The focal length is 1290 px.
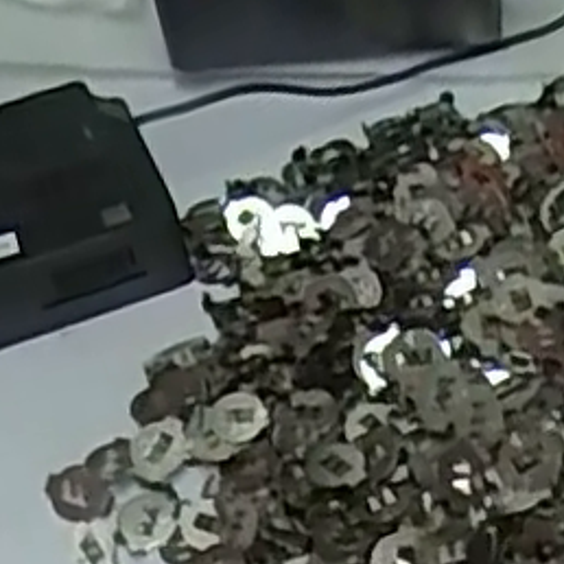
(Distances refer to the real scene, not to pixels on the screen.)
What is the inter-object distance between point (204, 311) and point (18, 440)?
0.07 metres

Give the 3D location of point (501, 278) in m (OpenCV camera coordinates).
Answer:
(0.067, -0.001, 0.393)

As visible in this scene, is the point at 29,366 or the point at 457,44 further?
the point at 457,44

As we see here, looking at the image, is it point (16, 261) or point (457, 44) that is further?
point (457, 44)

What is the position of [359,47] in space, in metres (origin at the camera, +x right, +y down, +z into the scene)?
(0.031, -0.092, 0.514)

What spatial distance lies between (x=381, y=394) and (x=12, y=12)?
0.27m

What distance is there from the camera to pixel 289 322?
15.86 inches

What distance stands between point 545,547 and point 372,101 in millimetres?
226

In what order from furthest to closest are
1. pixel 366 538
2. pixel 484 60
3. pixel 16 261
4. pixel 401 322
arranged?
pixel 484 60, pixel 16 261, pixel 401 322, pixel 366 538

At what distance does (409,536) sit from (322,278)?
103 millimetres

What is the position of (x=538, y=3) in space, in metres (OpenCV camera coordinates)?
(0.101, -0.109, 0.507)

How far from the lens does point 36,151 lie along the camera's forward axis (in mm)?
445

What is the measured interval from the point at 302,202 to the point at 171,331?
6.6 centimetres

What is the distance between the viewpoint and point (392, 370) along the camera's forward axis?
37.5 cm

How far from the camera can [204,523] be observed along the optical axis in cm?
37.2

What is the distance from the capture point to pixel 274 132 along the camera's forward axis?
499 millimetres

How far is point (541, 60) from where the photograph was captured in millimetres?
507

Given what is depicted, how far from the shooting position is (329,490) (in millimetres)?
354

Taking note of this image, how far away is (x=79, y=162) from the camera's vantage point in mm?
435

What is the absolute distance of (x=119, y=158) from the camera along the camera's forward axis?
0.44 metres

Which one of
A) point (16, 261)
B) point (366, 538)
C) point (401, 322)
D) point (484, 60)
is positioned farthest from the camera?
point (484, 60)

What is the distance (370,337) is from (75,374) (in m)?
0.10

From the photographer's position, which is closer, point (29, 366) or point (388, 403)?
point (388, 403)
